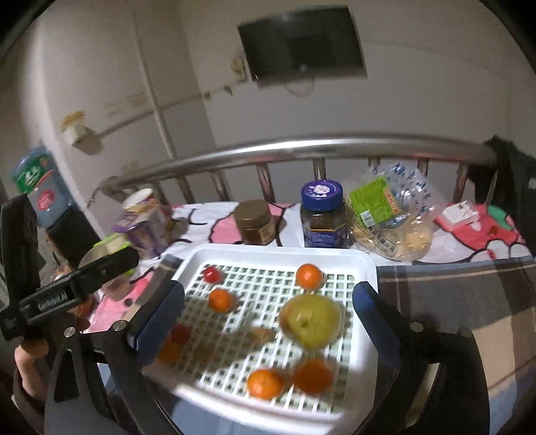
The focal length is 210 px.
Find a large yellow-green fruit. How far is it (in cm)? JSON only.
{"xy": [313, 316], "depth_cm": 18.2}
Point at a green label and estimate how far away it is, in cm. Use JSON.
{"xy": [373, 201], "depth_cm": 28.3}
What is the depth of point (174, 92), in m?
1.138
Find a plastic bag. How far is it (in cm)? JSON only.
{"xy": [393, 210], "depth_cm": 26.6}
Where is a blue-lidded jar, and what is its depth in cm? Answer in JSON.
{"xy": [322, 212], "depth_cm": 28.4}
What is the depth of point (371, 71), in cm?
94.8
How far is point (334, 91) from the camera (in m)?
1.138
